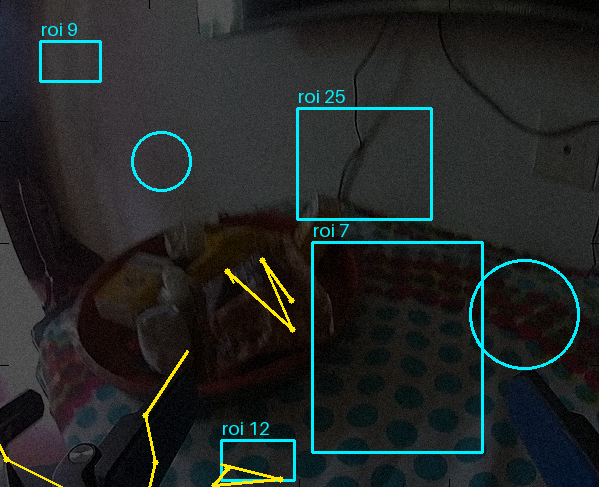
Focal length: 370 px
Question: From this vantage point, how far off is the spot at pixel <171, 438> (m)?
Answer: ~0.087 metres

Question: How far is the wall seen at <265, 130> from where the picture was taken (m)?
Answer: ~0.665 metres

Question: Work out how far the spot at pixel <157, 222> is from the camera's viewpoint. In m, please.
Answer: ~1.099 metres

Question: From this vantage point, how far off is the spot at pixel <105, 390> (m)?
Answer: ~0.298 metres

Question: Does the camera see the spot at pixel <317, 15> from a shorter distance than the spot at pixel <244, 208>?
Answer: yes

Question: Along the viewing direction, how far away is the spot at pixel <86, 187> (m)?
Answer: ~1.467 metres

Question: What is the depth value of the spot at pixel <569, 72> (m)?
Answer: ~0.316 metres

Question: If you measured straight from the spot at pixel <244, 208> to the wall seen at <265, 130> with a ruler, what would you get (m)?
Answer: ~0.195 metres

